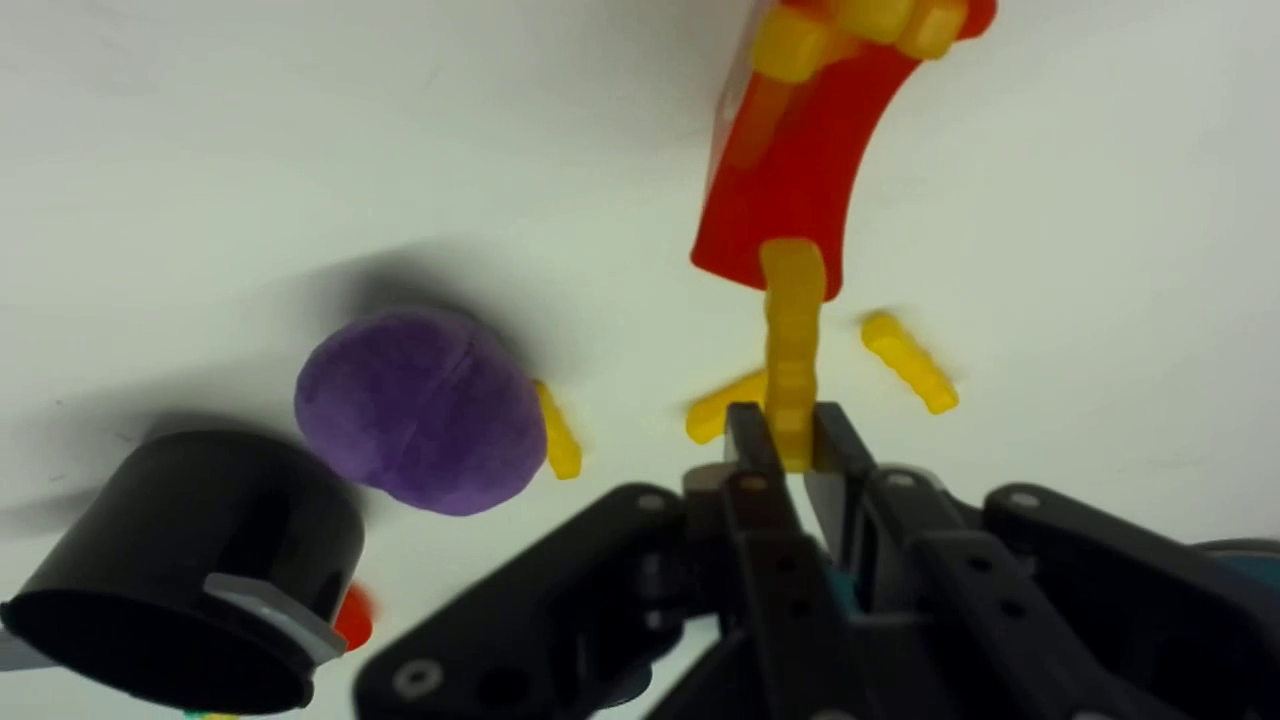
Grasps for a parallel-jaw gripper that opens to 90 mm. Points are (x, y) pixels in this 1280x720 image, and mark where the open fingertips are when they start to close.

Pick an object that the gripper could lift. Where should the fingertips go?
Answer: [[873, 376], [949, 333]]

